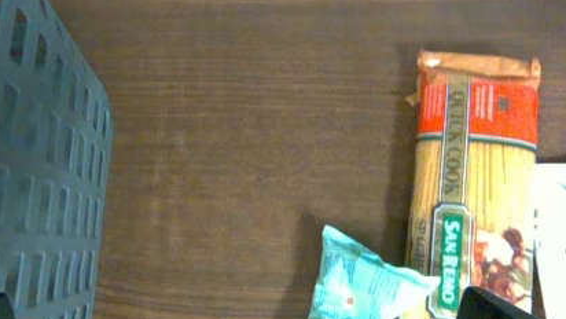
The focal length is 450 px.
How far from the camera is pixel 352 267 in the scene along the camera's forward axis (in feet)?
1.058

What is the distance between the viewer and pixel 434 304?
0.322 meters

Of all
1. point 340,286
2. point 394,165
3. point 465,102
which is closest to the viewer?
point 340,286

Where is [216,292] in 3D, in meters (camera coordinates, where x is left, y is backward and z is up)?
(0.054, -0.352, -0.105)

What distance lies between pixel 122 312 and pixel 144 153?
0.132 metres

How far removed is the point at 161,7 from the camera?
0.402 m

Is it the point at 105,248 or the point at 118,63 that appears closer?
the point at 105,248

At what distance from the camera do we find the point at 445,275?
32.3 cm

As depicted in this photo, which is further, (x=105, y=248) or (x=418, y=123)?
(x=418, y=123)

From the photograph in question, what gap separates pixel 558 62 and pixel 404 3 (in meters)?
0.136

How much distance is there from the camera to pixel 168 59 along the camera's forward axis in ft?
1.286

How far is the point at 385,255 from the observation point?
36.0cm

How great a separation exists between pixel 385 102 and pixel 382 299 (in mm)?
162

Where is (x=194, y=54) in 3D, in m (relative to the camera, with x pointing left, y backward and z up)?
(0.080, -0.393, 0.094)

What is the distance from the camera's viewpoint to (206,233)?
36.1cm

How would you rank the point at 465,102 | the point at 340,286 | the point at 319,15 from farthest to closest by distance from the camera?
the point at 319,15, the point at 465,102, the point at 340,286

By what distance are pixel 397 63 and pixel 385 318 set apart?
20.9 cm

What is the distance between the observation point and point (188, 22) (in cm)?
39.9

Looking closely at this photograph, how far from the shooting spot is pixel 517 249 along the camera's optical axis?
12.78 inches

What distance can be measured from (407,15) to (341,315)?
0.259 m

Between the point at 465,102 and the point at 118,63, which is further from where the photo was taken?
the point at 118,63

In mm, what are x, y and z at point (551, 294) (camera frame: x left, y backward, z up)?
(-188, -332, -95)

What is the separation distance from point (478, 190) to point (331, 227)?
108mm
